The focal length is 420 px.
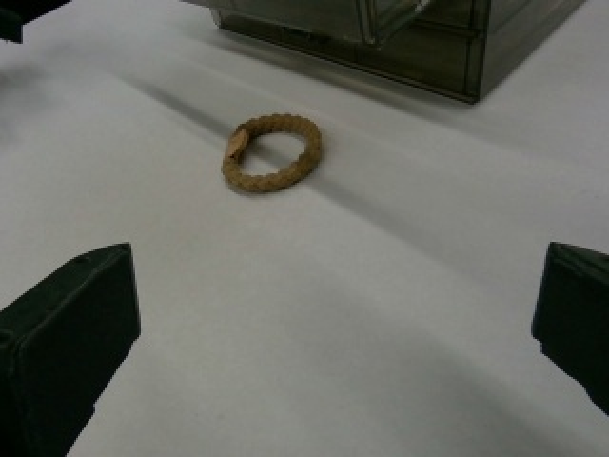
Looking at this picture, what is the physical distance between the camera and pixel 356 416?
0.13 meters

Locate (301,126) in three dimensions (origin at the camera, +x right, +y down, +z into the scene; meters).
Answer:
(-0.002, -0.054, 0.221)

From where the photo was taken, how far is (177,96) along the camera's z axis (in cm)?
28.7

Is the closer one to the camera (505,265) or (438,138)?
(505,265)

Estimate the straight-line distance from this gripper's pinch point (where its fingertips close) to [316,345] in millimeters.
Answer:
50

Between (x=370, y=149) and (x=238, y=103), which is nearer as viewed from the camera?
(x=370, y=149)

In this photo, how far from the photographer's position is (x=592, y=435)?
0.11 meters

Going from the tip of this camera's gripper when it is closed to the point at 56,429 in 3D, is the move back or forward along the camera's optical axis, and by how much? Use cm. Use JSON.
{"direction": "back", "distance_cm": 5.1}

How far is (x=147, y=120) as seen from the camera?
0.27 meters

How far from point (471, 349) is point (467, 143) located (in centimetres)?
10.3

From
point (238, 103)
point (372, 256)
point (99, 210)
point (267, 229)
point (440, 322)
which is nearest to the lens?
point (440, 322)

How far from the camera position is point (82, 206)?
229mm

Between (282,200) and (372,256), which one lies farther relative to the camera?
(282,200)

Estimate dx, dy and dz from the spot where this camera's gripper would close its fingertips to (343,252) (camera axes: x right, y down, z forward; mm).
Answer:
(9, 3, 59)

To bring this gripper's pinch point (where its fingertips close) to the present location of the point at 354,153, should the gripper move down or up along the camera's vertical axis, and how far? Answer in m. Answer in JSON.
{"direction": "up", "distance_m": 0.044}

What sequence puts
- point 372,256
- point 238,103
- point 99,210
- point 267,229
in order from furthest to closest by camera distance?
1. point 238,103
2. point 99,210
3. point 267,229
4. point 372,256

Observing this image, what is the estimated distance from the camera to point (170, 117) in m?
0.27

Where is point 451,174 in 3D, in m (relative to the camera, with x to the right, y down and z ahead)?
(0.066, -0.024, 0.187)

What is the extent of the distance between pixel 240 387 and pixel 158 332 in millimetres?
44

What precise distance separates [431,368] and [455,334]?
0.049 feet

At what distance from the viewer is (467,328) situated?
0.14 m

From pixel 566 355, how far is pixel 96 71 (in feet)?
1.26

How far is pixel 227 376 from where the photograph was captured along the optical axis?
147mm

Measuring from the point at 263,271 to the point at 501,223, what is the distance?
97mm

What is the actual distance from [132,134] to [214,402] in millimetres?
192

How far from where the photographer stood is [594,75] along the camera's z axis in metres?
0.21

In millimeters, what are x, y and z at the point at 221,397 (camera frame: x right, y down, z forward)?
(-29, 59, 143)
